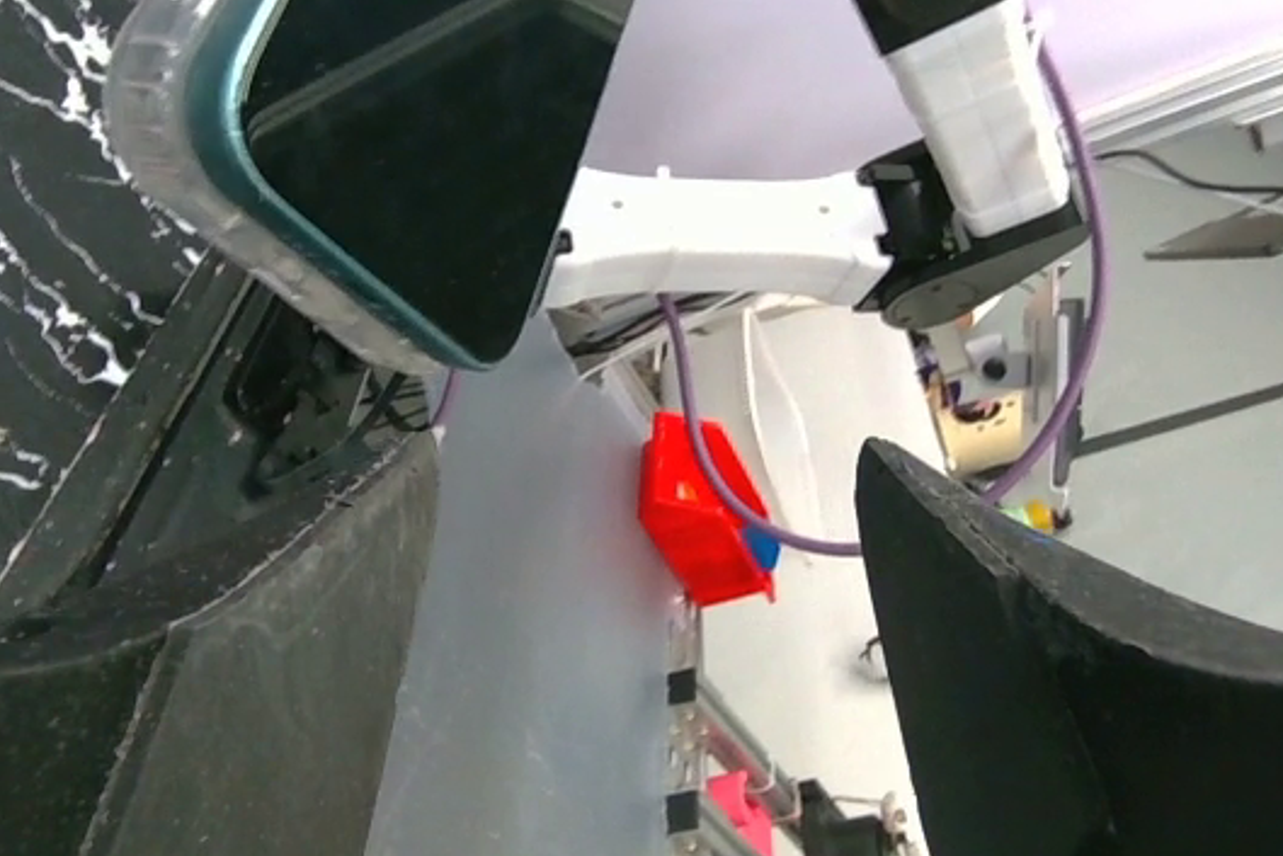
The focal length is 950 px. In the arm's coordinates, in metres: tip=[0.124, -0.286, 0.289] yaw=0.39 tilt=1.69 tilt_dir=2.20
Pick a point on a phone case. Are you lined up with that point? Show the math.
Phone case: at (185, 54)
Going straight down, the gripper lands: left of the image
Error right in the image: about -0.082 m (measured parallel to the ground, though from here the point appears right of the landing spot)
Error up in the image: about -0.011 m
Image right, in the arm's axes = (cos(yaw), sin(yaw)) = (cos(0.39), sin(0.39)) = (0.925, 0.380)
Image up, in the arm's axes = (-sin(yaw), cos(yaw)) = (-0.380, 0.925)
Move = error right * image right + error up * image up = -0.082 * (0.925, 0.380) + (-0.011) * (-0.380, 0.925) = (-0.072, -0.041) m
Target = tip + move = (0.124, -0.286) + (-0.072, -0.041) = (0.052, -0.327) m
Length of the move = sqrt((-0.072)^2 + (-0.041)^2) = 0.083 m
Lined up (within 0.02 m)? 0.083 >= 0.02, so no
